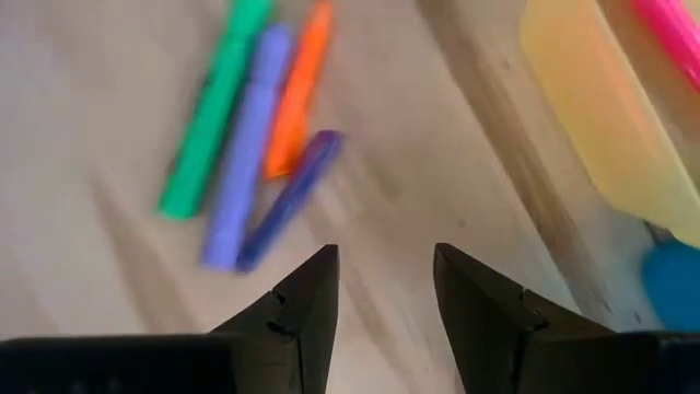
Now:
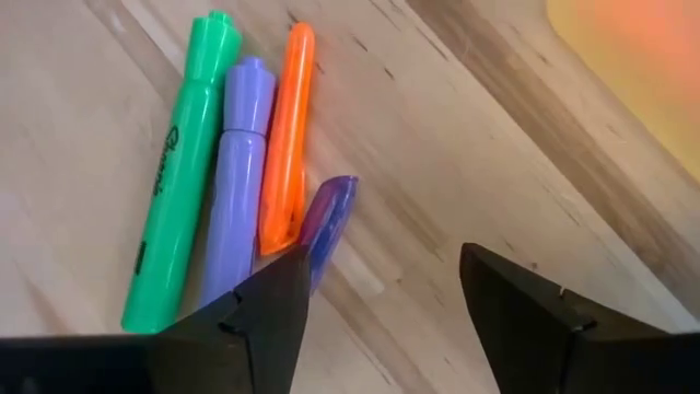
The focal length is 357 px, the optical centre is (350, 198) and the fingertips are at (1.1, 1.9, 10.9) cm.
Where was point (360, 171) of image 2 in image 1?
[347, 127]
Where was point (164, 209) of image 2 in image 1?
[196, 133]
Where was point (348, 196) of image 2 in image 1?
[333, 148]
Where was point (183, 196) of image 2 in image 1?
[211, 124]
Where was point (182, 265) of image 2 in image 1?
[206, 168]
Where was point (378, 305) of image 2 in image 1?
[343, 231]
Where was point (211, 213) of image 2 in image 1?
[230, 141]
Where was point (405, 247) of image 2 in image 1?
[368, 191]
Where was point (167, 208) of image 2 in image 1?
[200, 131]
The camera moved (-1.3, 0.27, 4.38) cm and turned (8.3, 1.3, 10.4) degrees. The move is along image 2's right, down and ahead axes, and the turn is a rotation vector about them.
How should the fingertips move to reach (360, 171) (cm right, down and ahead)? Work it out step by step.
In image 1: (347, 127)
Lens distortion: small
Corrected for the turn = (347, 127) rotated by (-8.3, -1.3, -10.4) degrees = (331, 182)
Parallax in x = 331 − 360 = -29 px
Pixels from centre = 331 − 350 = -19 px
Depth = (focal length × move right − pixels from centre × move ahead) / parallax = (357 × (-1.3) − (-19) × 4.38) / (-29) = (-464.1 − (-83.22)) / (-29) = -380.88 / (-29) = 13.1 cm
Right of the camera = (x − centre x) × depth / focal length = (360 − 350) × 13.1 / 357 = 0.4 cm
Down from the camera = (y − centre y) × depth / focal length = (171 − 198) × 13.1 / 357 = -1.0 cm
From the fingertips = (right, down, depth) − fingertips = (0.4, -1.0, 13.1) − (1.1, 1.9, 10.9) = (-0.7, -2.9, 2.2) cm
If I closed now, would that point be between the fingertips? no
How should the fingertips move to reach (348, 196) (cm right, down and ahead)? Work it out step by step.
In image 1: (333, 148)
Lens distortion: small
Corrected for the turn = (333, 148) rotated by (-8.3, -1.3, -10.4) degrees = (321, 204)
Parallax in x = 321 − 348 = -27 px
Pixels from centre = 321 − 350 = -29 px
Depth = (focal length × move right − pixels from centre × move ahead) / parallax = (357 × (-1.3) − (-29) × 4.38) / (-27) = (-464.1 − (-127.02)) / (-27) = -337.08 / (-27) = 12.5 cm
Right of the camera = (x − centre x) × depth / focal length = (348 − 350) × 12.5 / 357 = -0.1 cm
Down from the camera = (y − centre y) × depth / focal length = (196 − 198) × 12.5 / 357 = -0.1 cm
From the fingertips = (right, down, depth) − fingertips = (-0.1, -0.1, 12.5) − (1.1, 1.9, 10.9) = (-1.2, -2.0, 1.6) cm
If I closed now, would that point be between the fingertips? no
